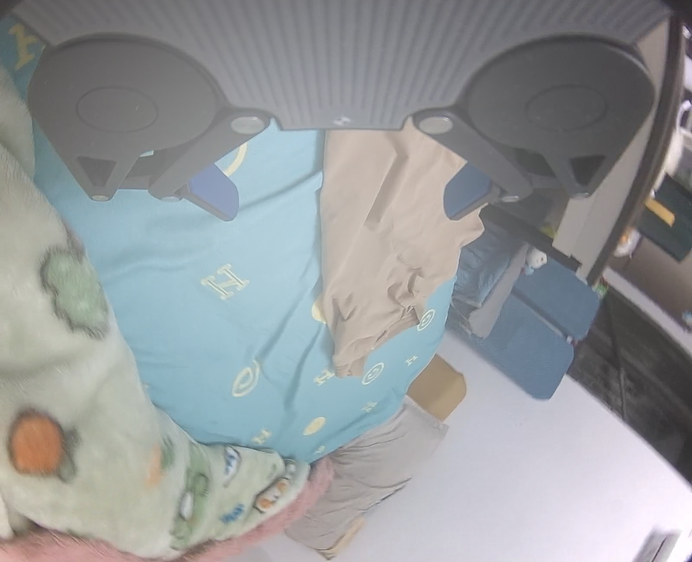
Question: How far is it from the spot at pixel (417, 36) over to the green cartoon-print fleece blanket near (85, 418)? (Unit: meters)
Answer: 0.249 meters

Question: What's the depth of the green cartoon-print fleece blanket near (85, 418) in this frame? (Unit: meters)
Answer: 0.153 meters

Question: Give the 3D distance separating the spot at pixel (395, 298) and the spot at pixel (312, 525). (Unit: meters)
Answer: 0.870 meters

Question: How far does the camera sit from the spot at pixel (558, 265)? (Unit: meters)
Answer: 1.501 meters

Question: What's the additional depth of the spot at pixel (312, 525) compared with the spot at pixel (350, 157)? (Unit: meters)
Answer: 0.575 meters

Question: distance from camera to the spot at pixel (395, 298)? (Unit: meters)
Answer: 0.571 meters

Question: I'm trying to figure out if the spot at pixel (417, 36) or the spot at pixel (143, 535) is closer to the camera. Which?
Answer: the spot at pixel (417, 36)

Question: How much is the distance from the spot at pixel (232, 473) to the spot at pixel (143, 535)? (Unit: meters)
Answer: 0.273 meters

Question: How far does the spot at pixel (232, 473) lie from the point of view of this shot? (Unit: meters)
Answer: 0.482 meters

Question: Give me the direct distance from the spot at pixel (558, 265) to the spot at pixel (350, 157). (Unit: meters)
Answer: 1.697 meters

